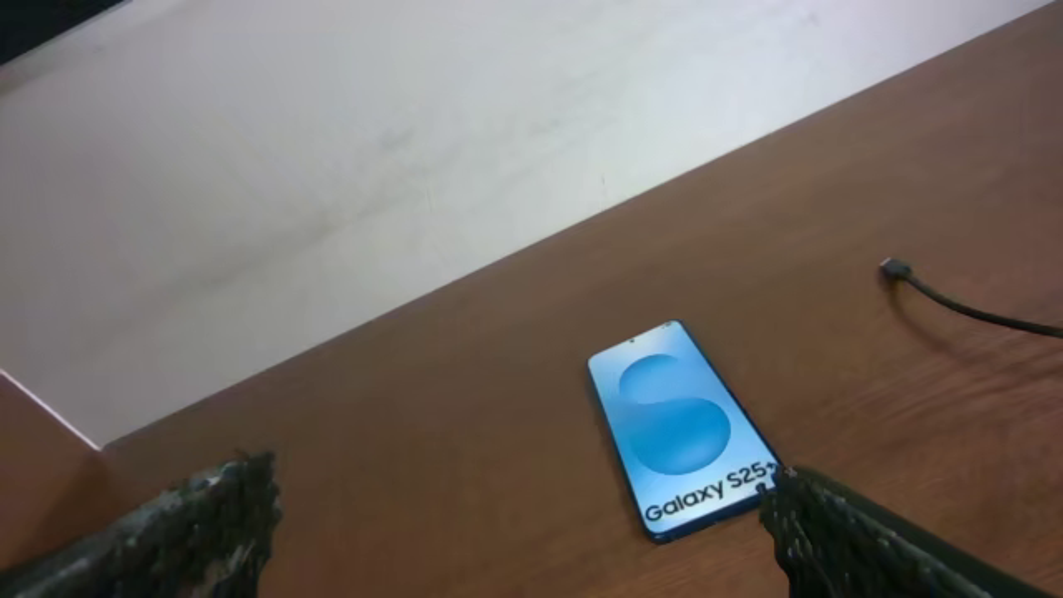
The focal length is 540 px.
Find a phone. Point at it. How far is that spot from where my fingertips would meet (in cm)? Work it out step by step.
Where the fingertips would meet: pixel (527, 490), depth: about 9.5 cm
Phone: pixel (700, 459), depth: about 29.3 cm
Ahead = object depth - fingertip depth = 29.3 - 9.5 = 19.8 cm
Right of the fingertips: about 9.2 cm
Down from the fingertips: about 5.3 cm
Total distance = sqrt(ahead^2 + right^2 + down^2) = sqrt(19.8^2 + 9.2^2 + 5.3^2) = 22.5 cm
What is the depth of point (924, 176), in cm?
42.4
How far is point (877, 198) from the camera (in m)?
0.43
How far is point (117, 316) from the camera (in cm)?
60.7
